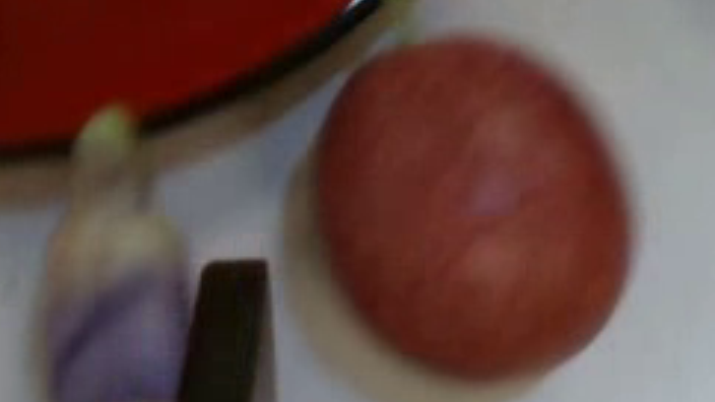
- Find the true width of the reddish round fruit. Reply in plain English.
- The reddish round fruit has a width of 58 mm.
- Estimate the distance between the camera and the reddish round fruit. Reply in plain English.
- From the lens, the reddish round fruit is about 325 mm away.
